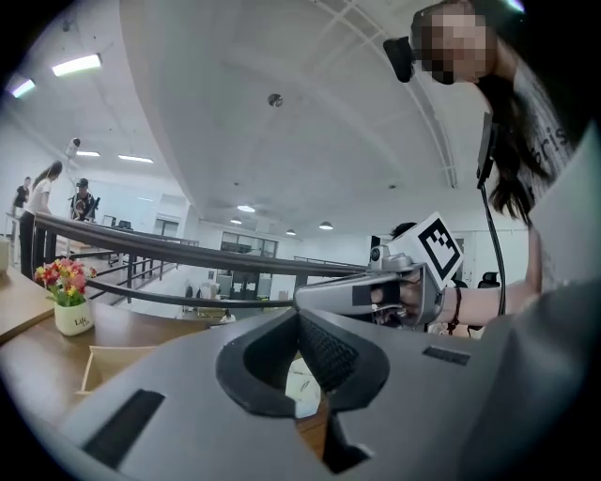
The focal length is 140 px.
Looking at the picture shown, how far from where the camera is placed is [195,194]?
3.440 meters

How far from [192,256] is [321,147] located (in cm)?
320.9

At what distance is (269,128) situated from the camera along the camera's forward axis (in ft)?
7.905

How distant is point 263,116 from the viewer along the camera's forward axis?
2.154 metres

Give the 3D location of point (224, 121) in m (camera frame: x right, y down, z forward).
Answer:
(-1.496, -2.411, 2.184)

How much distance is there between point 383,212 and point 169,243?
5.437 metres

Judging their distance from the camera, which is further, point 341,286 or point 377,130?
point 377,130

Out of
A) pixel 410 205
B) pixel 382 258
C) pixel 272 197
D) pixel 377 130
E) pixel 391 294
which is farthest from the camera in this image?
pixel 272 197

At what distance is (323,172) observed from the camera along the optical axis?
343.4 cm

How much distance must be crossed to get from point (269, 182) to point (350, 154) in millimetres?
2491

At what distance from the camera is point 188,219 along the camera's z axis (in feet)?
13.490

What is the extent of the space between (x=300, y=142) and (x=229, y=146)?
168.0 centimetres

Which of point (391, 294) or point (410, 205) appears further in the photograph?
point (410, 205)

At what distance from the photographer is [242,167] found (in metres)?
3.568

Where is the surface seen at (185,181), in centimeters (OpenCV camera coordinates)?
(-238.5, -123.5, 239.7)

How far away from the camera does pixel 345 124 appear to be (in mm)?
2107

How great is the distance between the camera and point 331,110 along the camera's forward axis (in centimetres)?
189.9
